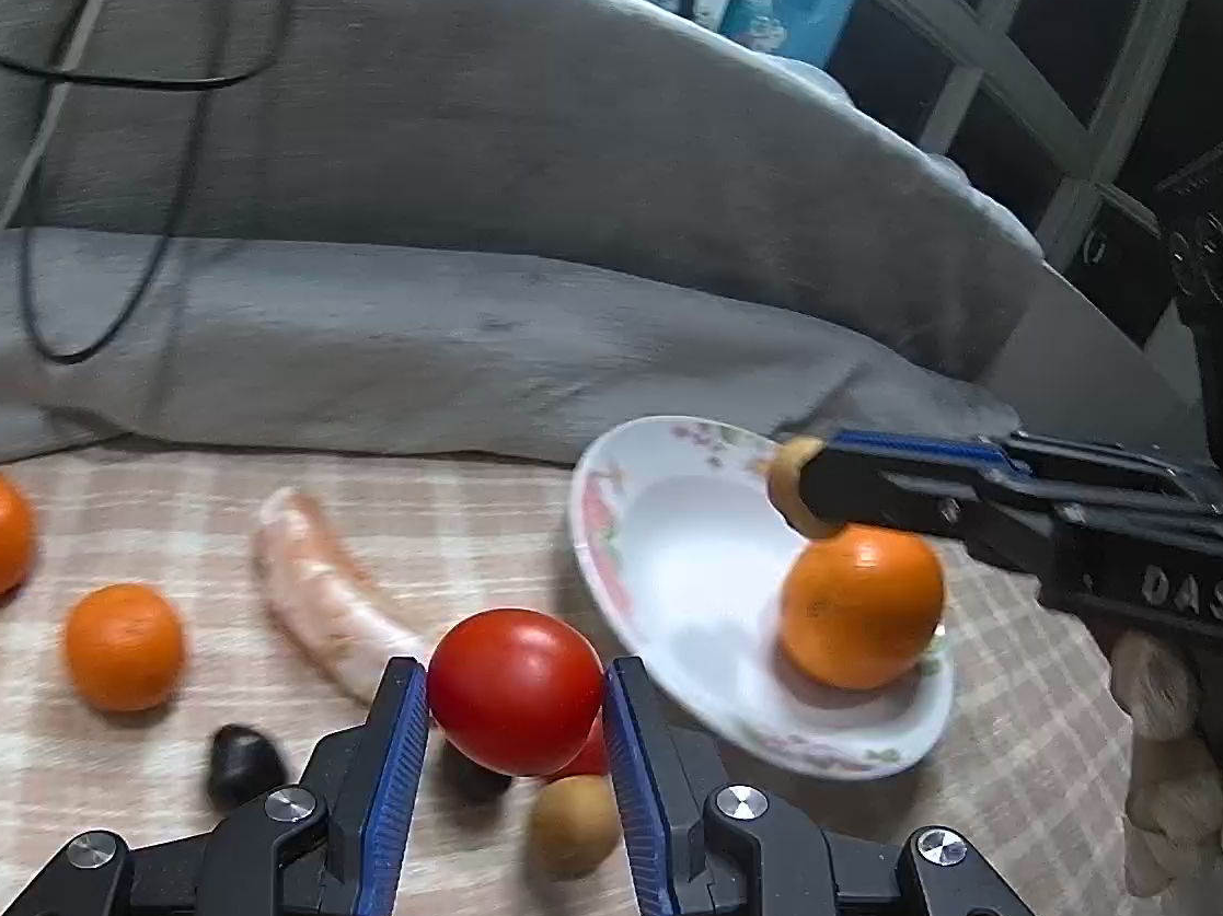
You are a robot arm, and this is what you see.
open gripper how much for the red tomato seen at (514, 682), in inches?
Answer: About 1.2 inches.
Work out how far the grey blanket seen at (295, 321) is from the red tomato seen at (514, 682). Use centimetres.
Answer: About 16.4 centimetres.
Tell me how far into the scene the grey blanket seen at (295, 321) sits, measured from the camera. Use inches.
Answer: About 8.7 inches.
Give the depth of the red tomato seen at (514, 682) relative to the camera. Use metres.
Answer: About 0.111 metres.
